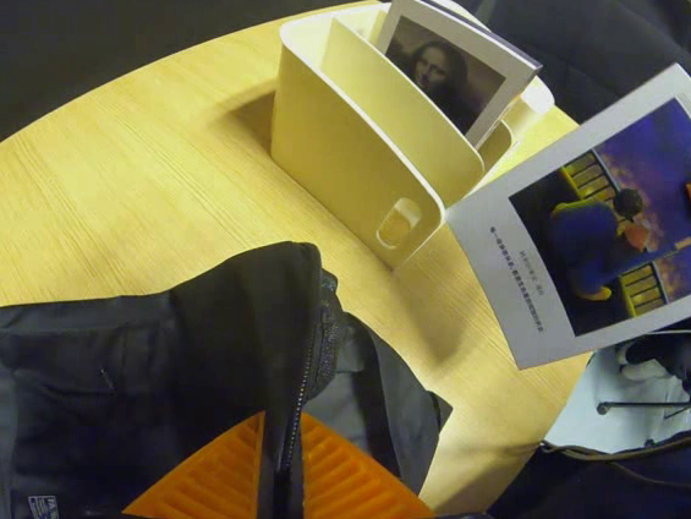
From the look of it, the tabletop at [125, 175] is 40.5 cm from the camera.
The direct distance between the cream bookshelf at [363, 137] and the tabletop at [125, 175] works out to 28.7 cm.
Looking through the camera, the portrait-cover book at [450, 69] is about 35.6 cm away.
distance from the portrait-cover book at [450, 69] to the point at [151, 514] is roughly 44.2 cm
